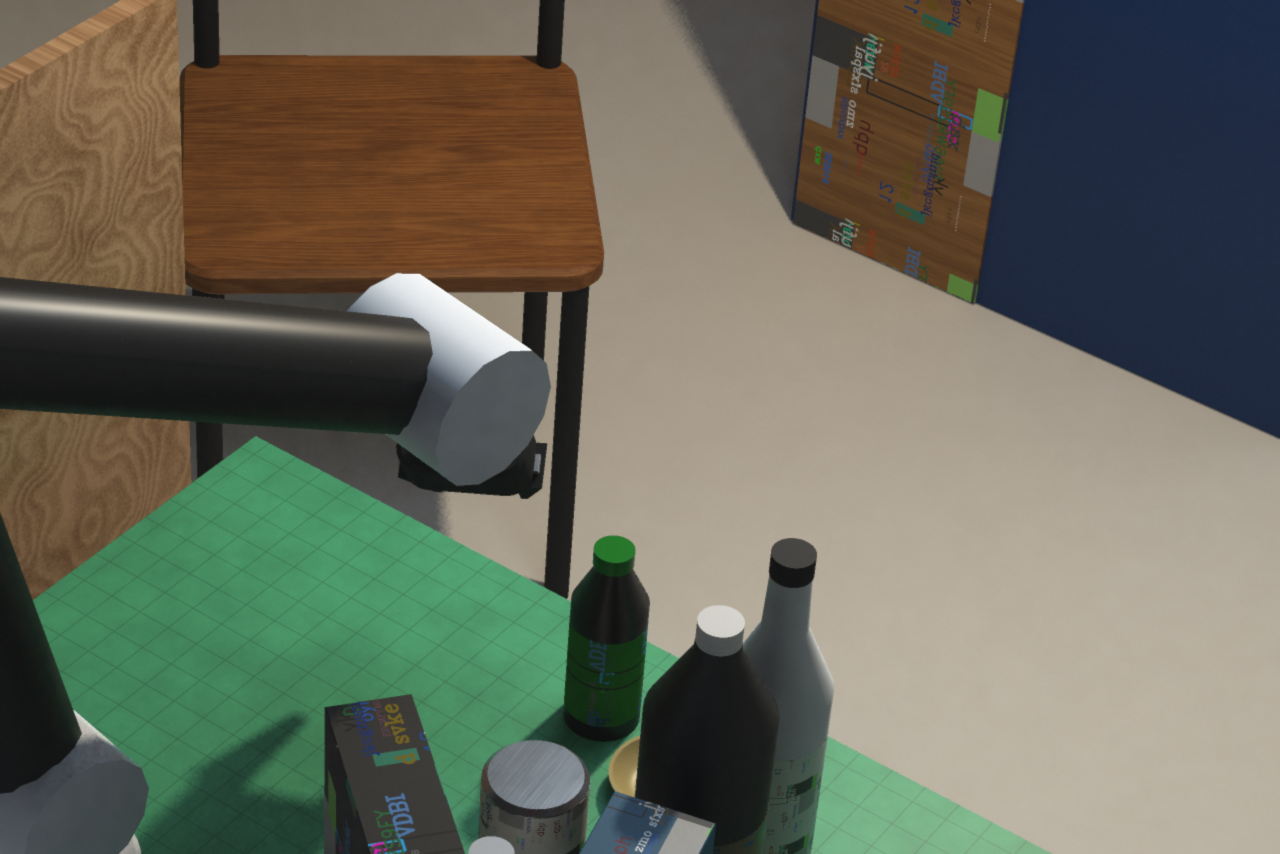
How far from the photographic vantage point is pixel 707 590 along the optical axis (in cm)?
357.9

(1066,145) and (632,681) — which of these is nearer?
(632,681)

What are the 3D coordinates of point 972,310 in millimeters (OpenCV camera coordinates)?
(422, -148, 4032)

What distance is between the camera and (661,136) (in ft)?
14.11

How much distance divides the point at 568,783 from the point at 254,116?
1.46 m

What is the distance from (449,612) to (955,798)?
1054mm

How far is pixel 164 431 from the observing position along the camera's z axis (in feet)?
8.63

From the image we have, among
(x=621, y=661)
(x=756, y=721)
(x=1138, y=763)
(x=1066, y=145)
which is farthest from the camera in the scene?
(x=1066, y=145)

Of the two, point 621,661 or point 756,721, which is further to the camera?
point 621,661

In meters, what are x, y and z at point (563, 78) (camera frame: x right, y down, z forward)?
(-0.085, -0.388, 3.541)

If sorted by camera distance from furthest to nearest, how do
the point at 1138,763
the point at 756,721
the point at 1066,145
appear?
the point at 1066,145 > the point at 1138,763 > the point at 756,721

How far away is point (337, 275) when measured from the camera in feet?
10.60

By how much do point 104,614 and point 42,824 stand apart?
37.8 centimetres

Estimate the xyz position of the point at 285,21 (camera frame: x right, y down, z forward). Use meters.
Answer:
(-0.498, -0.570, 4.466)

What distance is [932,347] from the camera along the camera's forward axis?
156.11 inches

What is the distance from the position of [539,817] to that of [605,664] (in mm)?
192

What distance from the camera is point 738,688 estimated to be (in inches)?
78.61

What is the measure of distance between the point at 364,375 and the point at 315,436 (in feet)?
5.75

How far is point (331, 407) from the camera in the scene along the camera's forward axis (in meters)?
2.00

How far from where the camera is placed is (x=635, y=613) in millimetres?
2274

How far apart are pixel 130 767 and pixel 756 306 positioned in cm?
201.3

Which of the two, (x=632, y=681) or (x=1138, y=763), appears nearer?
(x=632, y=681)

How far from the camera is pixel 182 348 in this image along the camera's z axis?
1.91 m
